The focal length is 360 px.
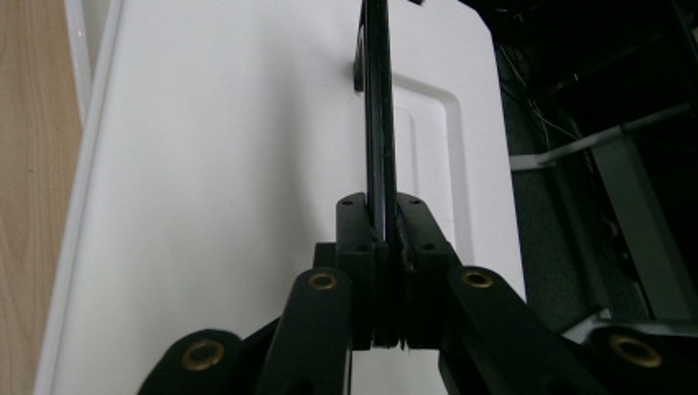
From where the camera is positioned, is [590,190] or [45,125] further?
[590,190]

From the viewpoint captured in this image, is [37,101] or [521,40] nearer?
[37,101]

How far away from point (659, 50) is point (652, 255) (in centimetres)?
81.4

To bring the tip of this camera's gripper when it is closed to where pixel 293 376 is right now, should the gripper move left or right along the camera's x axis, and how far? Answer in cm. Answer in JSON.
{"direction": "left", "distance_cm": 1.6}

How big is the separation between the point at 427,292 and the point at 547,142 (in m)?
1.892

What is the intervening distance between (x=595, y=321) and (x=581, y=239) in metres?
0.371

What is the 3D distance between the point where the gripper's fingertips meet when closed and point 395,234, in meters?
0.021

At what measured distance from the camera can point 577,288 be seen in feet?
5.087

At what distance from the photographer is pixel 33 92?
0.862 feet

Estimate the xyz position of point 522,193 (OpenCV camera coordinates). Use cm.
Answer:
(74.6, -1.6, 152.8)

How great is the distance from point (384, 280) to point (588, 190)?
2.091 metres

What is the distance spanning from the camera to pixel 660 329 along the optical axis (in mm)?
1319

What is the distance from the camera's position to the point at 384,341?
85mm

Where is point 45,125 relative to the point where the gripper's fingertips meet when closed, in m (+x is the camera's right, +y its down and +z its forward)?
(-0.232, -0.059, 0.149)

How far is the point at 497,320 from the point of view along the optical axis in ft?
0.198

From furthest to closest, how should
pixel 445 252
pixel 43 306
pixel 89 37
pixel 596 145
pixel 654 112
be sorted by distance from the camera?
pixel 596 145 > pixel 654 112 > pixel 89 37 > pixel 43 306 > pixel 445 252

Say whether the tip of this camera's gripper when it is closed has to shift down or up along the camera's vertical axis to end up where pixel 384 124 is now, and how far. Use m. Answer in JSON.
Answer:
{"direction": "up", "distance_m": 0.026}

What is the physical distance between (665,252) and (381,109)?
168.0 centimetres

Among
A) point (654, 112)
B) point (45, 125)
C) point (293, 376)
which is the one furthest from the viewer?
point (654, 112)

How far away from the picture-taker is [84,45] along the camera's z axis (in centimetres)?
28.7

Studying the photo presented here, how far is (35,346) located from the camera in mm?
230

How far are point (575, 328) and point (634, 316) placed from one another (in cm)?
49.9

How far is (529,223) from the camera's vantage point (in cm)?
150.0

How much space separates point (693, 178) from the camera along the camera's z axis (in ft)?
4.225

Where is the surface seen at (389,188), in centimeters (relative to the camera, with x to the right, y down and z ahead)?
(1.1, -0.2, 9.4)

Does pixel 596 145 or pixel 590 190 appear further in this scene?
pixel 590 190

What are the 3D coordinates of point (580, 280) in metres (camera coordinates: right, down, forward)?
(1.029, 0.370, 1.577)
